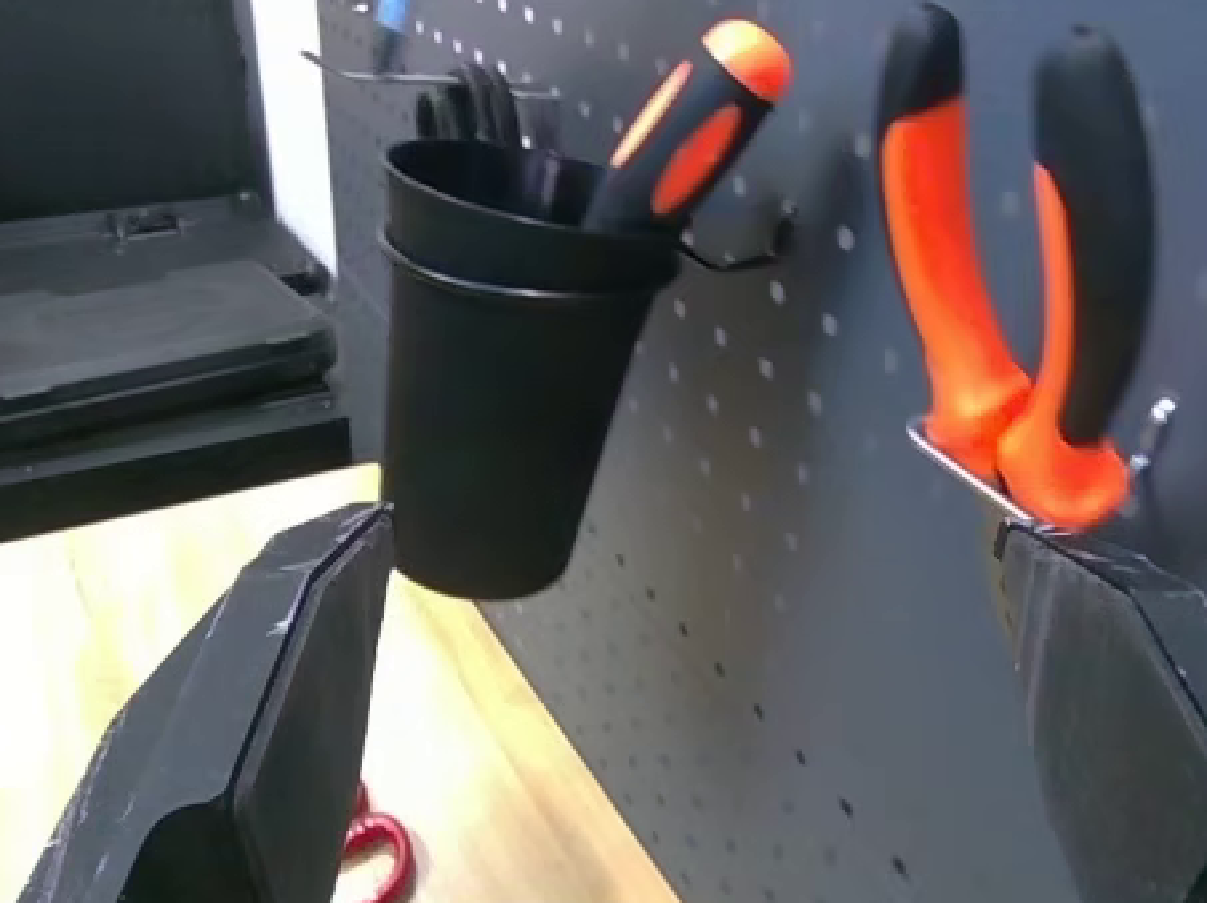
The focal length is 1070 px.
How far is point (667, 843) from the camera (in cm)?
46.4
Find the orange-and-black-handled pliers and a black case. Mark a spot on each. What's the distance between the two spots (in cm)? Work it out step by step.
Orange-and-black-handled pliers: pixel (696, 123), depth ≈ 25.2 cm
Black case: pixel (38, 363), depth ≈ 94.7 cm
Difference in the image plane ≈ 53.3 cm
Depth difference = 94.7 - 25.2 = 69.5 cm
Straight-line distance = √(difference in the image plane² + depth difference²) = √(53.3² + 69.5²) = 87.6 cm
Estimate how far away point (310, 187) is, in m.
1.40
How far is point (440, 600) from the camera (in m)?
0.63
